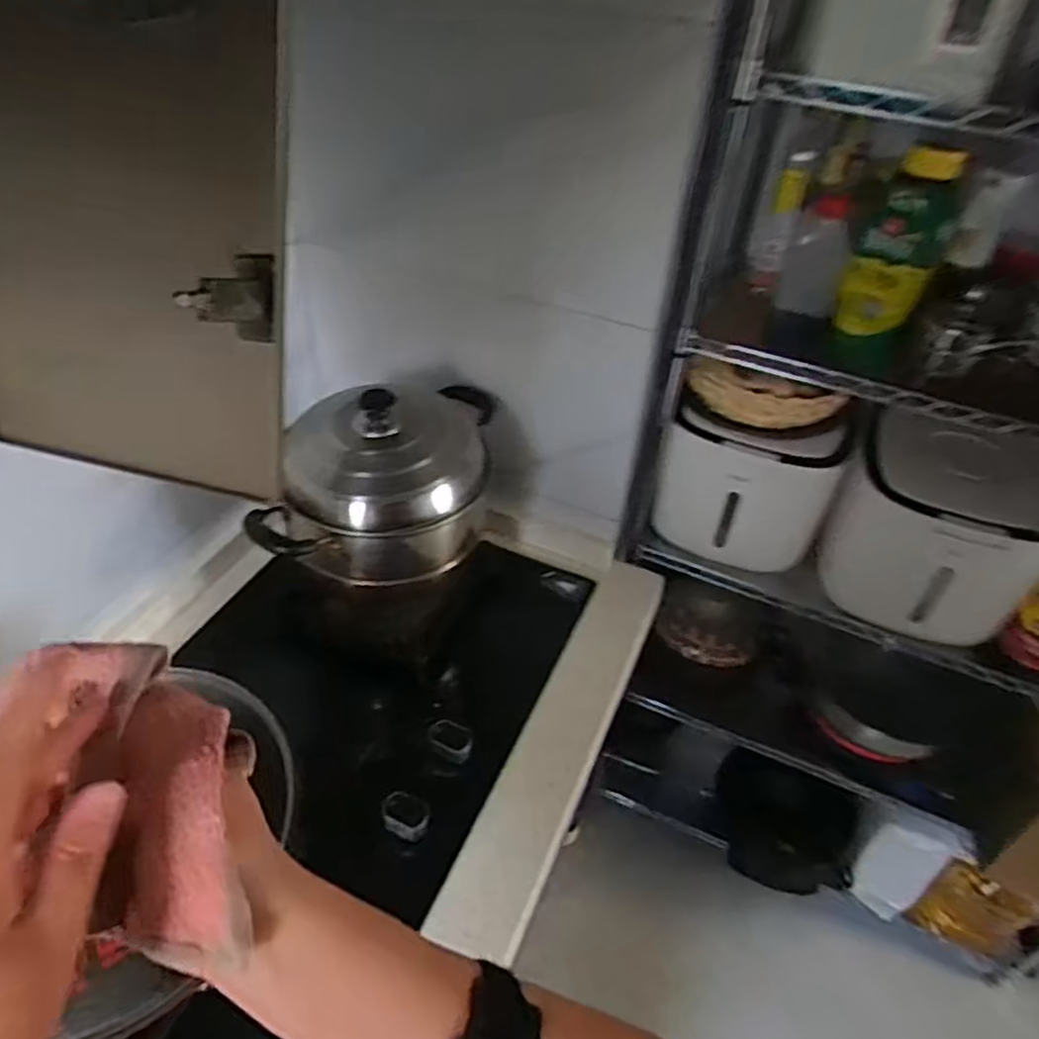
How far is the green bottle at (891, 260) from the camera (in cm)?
77.3
